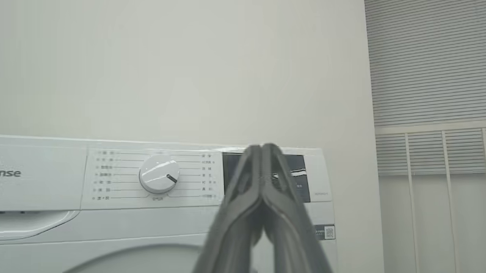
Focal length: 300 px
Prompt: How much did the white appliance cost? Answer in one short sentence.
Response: I can't tell its price from the photo.

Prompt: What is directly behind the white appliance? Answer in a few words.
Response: A plain pale wall

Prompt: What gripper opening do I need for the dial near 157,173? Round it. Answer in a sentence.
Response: Edge to edge, the dial near 157,173 spans 6 cm.

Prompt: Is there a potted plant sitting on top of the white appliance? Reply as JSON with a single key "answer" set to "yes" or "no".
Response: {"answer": "no"}

